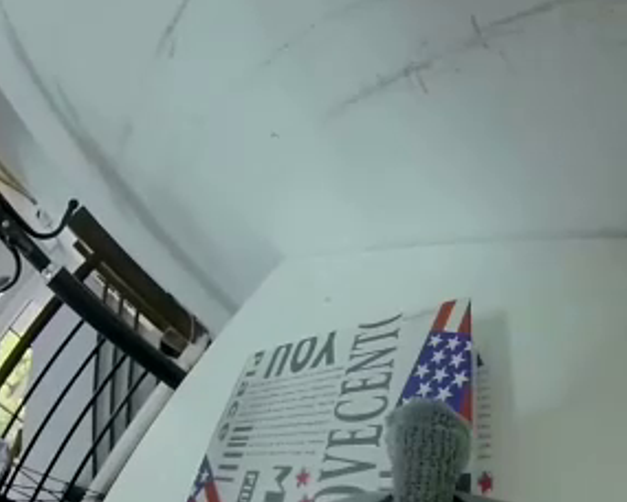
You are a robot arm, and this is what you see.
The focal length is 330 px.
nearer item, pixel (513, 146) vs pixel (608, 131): pixel (608, 131)
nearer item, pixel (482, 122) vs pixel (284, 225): pixel (482, 122)
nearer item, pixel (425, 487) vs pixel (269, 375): pixel (425, 487)
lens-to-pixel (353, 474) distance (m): 0.115
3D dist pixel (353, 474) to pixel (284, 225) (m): 0.331
